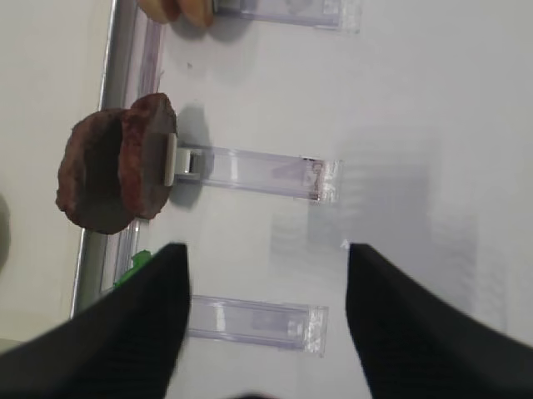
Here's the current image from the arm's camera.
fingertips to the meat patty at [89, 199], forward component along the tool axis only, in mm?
143
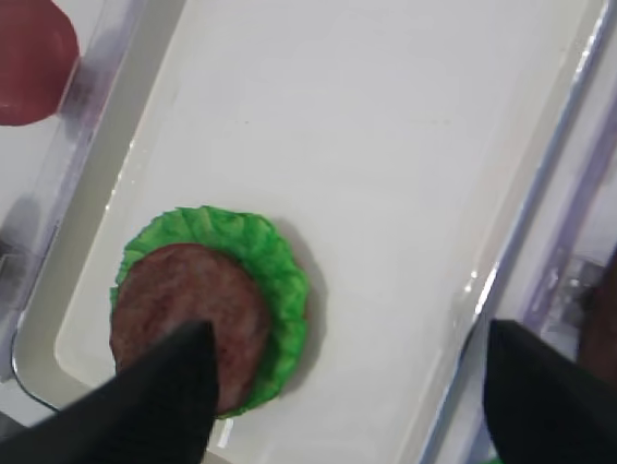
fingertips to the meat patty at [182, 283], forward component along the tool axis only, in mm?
146
